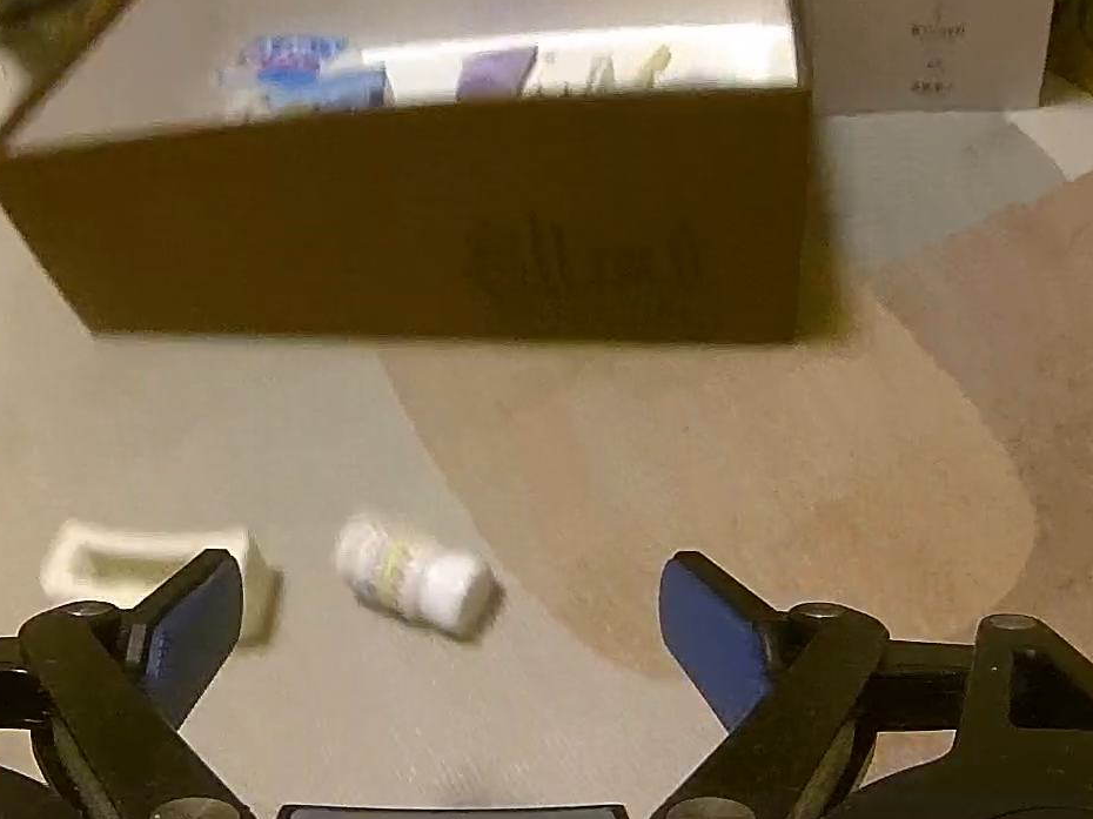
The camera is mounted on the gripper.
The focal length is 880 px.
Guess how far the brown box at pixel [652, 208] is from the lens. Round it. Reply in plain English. The camera sees the brown box at pixel [652, 208] at a depth of 11 in.
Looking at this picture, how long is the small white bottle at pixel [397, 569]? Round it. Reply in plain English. The maximum extent of the small white bottle at pixel [397, 569] is roughly 2 in.
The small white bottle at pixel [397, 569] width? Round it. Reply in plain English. The small white bottle at pixel [397, 569] is approximately 1 in in width.
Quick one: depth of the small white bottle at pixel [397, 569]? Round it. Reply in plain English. Relative to the camera, the small white bottle at pixel [397, 569] sits at a depth of 11 in.
